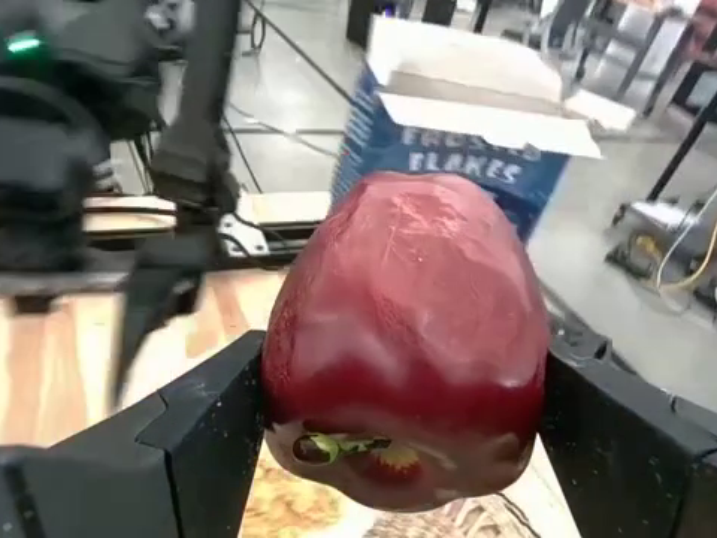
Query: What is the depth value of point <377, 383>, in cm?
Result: about 8.2 centimetres
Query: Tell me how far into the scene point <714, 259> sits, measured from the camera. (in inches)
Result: about 102.7 inches
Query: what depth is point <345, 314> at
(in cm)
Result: about 8.6 centimetres
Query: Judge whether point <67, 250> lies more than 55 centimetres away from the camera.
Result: no
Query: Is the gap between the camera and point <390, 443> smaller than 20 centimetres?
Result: yes
